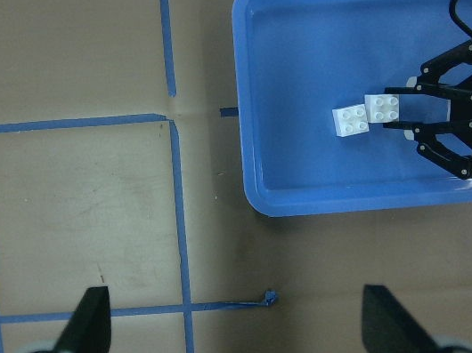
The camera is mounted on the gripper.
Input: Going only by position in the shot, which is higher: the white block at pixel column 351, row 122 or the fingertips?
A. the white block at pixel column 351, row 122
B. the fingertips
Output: A.
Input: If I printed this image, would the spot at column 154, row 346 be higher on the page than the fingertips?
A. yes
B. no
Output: B.
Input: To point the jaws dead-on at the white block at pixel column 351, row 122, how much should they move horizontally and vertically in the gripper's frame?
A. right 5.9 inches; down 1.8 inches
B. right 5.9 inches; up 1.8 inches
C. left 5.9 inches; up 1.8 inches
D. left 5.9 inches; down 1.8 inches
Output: B.
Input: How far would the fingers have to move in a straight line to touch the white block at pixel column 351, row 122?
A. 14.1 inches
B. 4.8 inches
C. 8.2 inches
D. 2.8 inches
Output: A.
